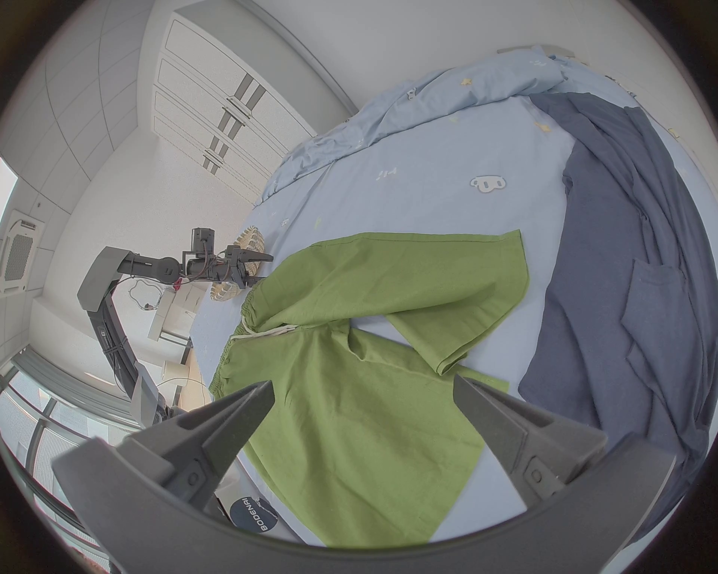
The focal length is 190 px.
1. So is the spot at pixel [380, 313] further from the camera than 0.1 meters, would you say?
yes
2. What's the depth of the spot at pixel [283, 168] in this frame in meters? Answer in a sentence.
I'd estimate 0.902 meters.
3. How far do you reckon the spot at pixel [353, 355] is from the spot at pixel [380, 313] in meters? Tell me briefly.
Looks like 0.067 meters.
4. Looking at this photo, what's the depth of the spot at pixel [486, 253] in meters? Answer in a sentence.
I'd say 0.183 meters.
